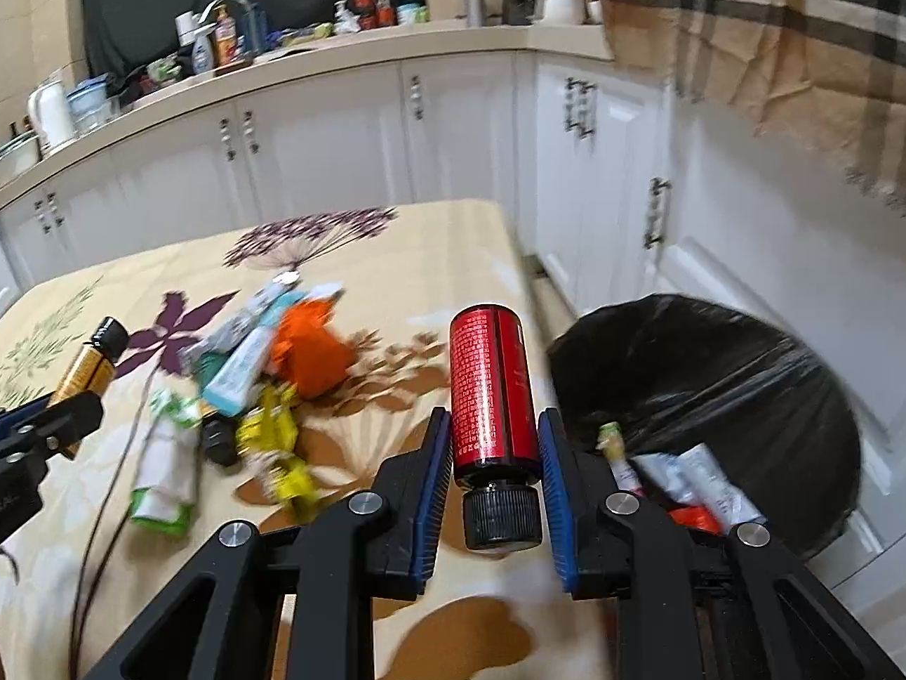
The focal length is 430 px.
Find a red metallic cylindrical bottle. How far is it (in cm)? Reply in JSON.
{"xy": [493, 405], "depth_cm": 11.1}
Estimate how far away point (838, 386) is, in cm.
28.0
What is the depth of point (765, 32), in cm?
26.7
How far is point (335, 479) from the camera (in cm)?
17.4
